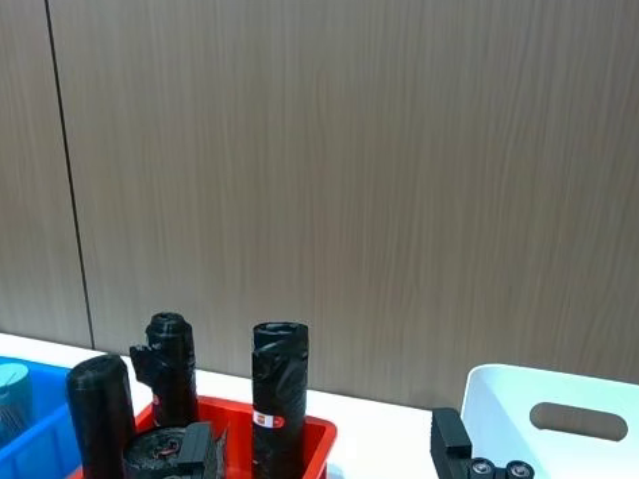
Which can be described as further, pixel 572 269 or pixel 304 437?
pixel 572 269

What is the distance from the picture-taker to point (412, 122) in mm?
532

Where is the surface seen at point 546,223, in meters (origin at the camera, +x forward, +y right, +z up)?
(0.519, 0.220, 0.015)

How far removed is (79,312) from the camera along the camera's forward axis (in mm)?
723

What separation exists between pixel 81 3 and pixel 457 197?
0.469 meters

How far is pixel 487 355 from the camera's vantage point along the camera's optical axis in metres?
0.571

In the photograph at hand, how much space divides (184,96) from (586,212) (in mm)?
434

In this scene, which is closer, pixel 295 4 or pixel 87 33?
pixel 295 4

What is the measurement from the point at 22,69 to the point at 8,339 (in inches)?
15.05

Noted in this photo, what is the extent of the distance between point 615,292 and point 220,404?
1.288ft

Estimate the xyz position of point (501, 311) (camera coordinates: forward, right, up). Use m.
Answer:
(0.554, 0.190, -0.075)

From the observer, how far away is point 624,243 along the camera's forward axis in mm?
501

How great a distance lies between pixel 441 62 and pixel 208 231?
317 millimetres

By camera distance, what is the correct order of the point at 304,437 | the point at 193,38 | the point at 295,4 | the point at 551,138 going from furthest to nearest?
the point at 193,38 → the point at 295,4 → the point at 551,138 → the point at 304,437

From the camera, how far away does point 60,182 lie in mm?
676

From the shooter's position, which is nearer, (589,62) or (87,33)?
(589,62)

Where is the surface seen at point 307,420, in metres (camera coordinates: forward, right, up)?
(0.458, -0.011, -0.159)

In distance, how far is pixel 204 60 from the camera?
58.0 centimetres

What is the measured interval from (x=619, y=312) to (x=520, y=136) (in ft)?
0.649

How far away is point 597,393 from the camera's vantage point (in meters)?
0.451

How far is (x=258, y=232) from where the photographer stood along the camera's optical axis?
24.16 inches

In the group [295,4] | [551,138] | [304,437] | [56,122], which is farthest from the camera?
[56,122]

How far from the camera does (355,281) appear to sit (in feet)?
1.949
